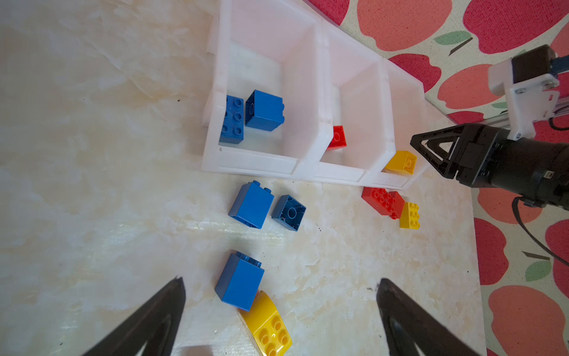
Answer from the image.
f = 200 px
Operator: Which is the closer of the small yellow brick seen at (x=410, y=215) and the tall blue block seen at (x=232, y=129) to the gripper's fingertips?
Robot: the tall blue block
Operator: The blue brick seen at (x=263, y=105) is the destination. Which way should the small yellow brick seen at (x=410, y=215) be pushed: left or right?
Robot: left
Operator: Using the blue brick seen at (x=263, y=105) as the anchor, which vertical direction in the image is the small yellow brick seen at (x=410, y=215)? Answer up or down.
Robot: down
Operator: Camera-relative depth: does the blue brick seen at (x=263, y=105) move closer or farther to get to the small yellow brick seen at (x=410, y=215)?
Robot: farther
